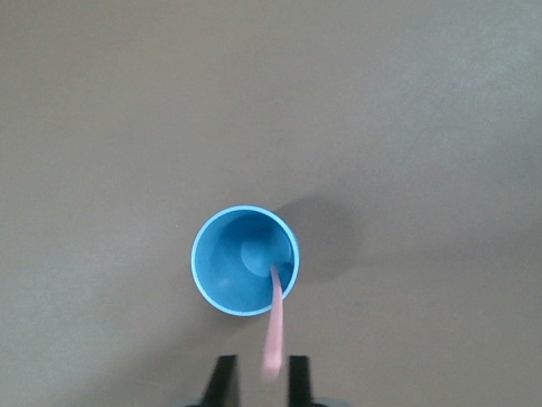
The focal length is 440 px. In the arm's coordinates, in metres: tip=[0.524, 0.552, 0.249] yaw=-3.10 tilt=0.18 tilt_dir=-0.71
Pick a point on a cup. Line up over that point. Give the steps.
Cup: at (223, 266)
Going straight down, the gripper lands at: (284, 339)
Error right in the image ≈ -0.072 m
Error up in the image ≈ 0.024 m
Image right, in the arm's axes = (cos(yaw), sin(yaw)) = (cos(-3.10), sin(-3.10)) = (-0.999, -0.042)
Image up, in the arm's axes = (-sin(yaw), cos(yaw)) = (0.042, -0.999)
Move = error right · image right + error up · image up = -0.072 · (-0.999, -0.042) + 0.024 · (0.042, -0.999) = (0.073, -0.021) m
New position = tip + move = (0.524, 0.552) + (0.073, -0.021) = (0.597, 0.531) m
Length of the move = √(0.073² + (-0.021)²) = 0.076 m
Lined up already (within 0.02 m)? 0.076 ≥ 0.02, so no
